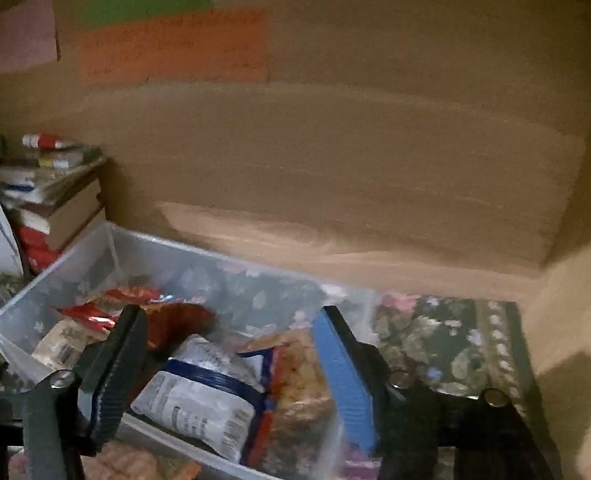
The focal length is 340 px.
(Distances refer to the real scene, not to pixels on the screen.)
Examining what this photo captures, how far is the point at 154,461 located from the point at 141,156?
29.2cm

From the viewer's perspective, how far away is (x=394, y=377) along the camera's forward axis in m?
0.080

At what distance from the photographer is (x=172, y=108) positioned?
293 millimetres

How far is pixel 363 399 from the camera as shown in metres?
0.075

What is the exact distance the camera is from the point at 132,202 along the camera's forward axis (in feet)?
1.189

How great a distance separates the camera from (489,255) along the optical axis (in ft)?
1.048

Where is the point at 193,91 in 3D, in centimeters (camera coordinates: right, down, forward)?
(-8.8, -13.5, 28.1)

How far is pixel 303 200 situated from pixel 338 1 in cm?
18.4

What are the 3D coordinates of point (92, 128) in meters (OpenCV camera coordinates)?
(-0.218, -0.124, 0.315)

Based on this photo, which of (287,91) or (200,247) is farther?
(200,247)

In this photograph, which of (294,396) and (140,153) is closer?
(294,396)

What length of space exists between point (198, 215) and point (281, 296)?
0.124m

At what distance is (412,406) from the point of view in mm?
69

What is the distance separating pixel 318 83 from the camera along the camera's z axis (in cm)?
26.3

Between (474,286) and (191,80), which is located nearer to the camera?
(191,80)

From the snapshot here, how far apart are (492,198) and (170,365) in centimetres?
31.0

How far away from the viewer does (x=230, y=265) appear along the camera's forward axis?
283 millimetres

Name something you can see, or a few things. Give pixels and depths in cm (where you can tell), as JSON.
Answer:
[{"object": "clear plastic rectangular bin", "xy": [62, 289]}, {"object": "white blue-banded pouch", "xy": [199, 405], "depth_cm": 18.8}]
